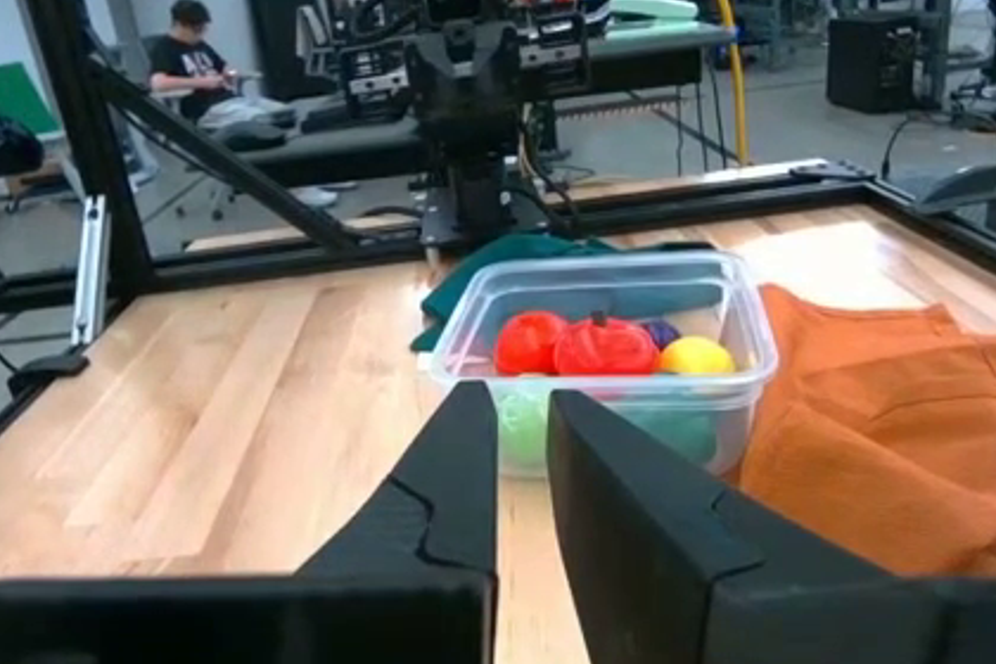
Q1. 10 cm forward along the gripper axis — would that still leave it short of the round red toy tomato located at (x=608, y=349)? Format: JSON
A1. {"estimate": true}

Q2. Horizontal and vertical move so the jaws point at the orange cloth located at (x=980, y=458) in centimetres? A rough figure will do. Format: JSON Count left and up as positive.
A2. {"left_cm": -21, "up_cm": -12}

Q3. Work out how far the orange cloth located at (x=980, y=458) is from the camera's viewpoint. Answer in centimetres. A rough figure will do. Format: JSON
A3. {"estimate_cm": 31}

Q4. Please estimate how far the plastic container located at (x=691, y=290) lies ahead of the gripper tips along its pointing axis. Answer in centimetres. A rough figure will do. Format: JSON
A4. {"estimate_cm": 38}

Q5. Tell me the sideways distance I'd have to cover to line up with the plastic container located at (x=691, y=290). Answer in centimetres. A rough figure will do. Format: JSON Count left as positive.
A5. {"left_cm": -15}

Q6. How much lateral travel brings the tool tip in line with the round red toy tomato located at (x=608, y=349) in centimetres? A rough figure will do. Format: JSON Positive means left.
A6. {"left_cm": -8}

